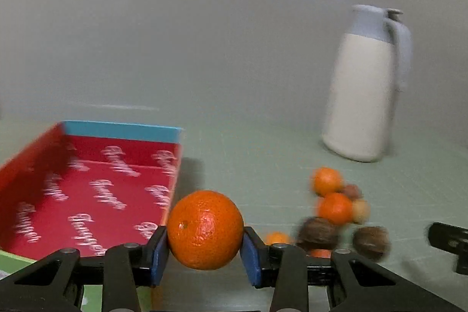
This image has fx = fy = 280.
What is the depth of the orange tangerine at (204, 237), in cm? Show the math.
True size: about 3.6 cm
Edge pixels: (203, 270), (207, 190)
Size in the image = sqrt((207 - 203)^2 + (270 - 190)^2) = 80 px
Distance = focal length * true size / size in the image = 280 * 3.6 / 80 = 12.6 cm
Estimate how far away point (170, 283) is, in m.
0.202
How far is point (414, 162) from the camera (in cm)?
45.7
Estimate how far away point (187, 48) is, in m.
0.486
